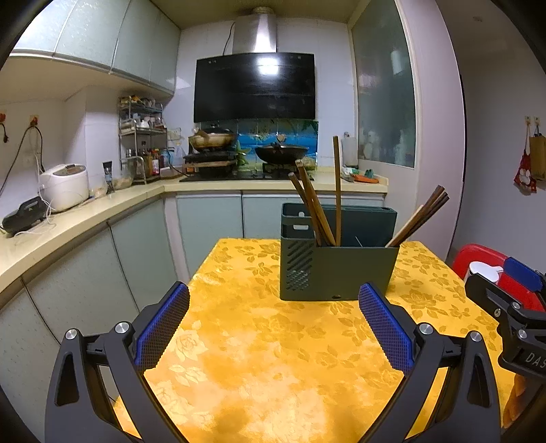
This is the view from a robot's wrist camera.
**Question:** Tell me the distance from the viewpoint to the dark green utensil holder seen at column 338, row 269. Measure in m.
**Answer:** about 0.334m

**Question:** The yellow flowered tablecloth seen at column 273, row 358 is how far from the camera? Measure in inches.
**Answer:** about 9.7in

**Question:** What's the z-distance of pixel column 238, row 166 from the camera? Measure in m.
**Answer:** about 1.516m

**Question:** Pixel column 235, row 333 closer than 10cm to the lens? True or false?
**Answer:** false

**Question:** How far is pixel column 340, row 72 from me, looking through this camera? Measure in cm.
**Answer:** about 123.1cm

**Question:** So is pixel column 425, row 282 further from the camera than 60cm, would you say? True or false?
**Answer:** false

